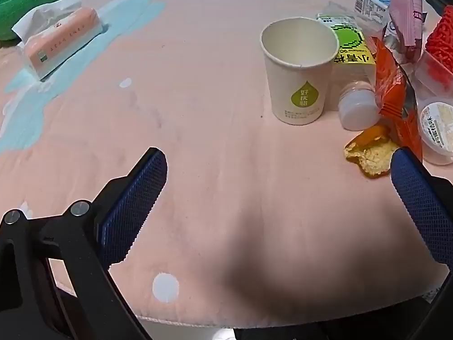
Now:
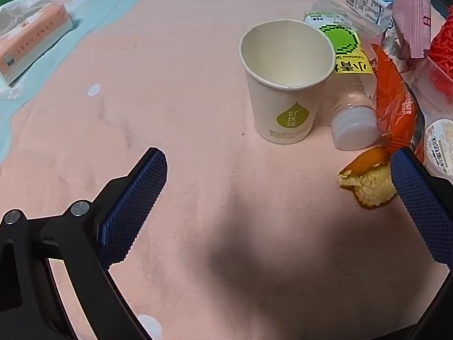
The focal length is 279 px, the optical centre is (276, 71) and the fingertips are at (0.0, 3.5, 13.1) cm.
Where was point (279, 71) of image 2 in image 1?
[292, 55]
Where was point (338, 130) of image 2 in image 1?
[344, 110]
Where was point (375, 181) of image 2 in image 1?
[377, 156]
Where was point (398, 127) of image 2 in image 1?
[390, 96]
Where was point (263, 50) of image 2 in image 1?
[278, 39]
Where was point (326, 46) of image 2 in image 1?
[332, 36]
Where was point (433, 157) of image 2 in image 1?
[429, 134]
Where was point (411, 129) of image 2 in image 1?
[401, 98]
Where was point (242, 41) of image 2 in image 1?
[262, 34]
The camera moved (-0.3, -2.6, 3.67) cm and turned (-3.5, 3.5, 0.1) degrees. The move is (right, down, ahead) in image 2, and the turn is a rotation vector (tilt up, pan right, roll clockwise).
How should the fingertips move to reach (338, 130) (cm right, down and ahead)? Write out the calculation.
Match in image 1: (344, 110)
Lens distortion: small
With the camera's turn undone = (344, 110) rotated by (3.5, -3.5, -0.1) degrees = (326, 92)
Disparity in y = 92 − 130 = -38 px
Pixels from centre = 92 − 71 = 21 px
Depth = (focal length × move down − pixels from centre × move ahead) ÷ disparity = (279 × (-2.6) − 21 × 3.67) ÷ (-38) = (-725.4 − 77.07) ÷ (-38) = -802.47 ÷ (-38) = 21.1 cm
Right of the camera ≈ 4.9 cm
Down from the camera ≈ 4.6 cm
Offset = (right, down, depth) − fingertips = (4.9, 4.6, 21.1) − (0.0, 3.5, 13.1) = (4.9, 1.1, 8.0) cm
Between the fingers? no
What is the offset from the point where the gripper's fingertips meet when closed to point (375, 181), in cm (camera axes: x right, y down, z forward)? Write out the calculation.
Match in image 1: (377, 156)
Lens distortion: too large to triangulate
Estimated depth ≈ 18.1 cm
Right of the camera ≈ 7.1 cm
Down from the camera ≈ 7.9 cm
Offset = (right, down, depth) − fingertips = (7.1, 7.9, 18.1) − (0.0, 3.5, 13.1) = (7.1, 4.4, 5.0) cm
Between the fingers? no
